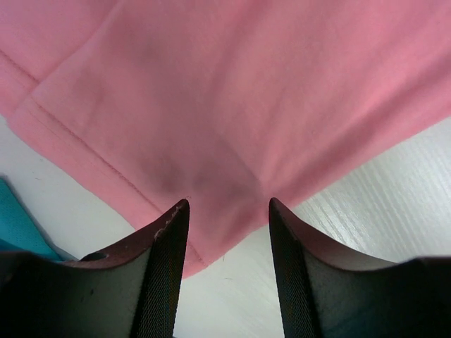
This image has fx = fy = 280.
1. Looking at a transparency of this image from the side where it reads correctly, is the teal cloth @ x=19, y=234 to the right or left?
Left
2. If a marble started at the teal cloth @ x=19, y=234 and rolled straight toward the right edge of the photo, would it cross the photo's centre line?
Yes
